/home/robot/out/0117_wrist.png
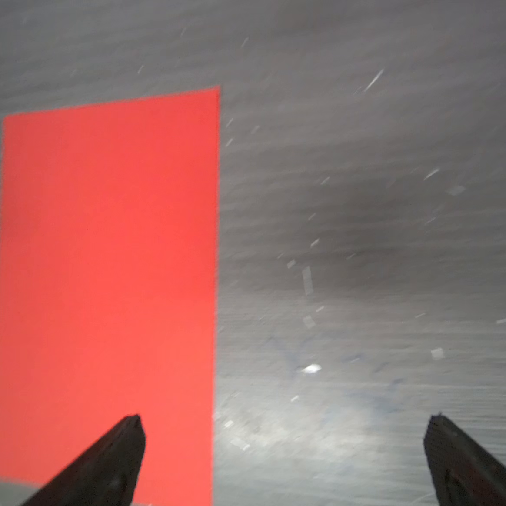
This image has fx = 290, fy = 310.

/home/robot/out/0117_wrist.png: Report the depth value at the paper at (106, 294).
Looks like 9.3 inches.
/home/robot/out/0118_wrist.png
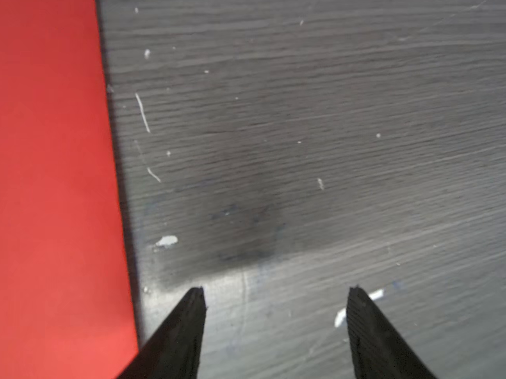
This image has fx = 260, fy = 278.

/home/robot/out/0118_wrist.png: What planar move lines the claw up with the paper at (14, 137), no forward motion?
4.2 inches left and 1.8 inches up in the end effector's frame.
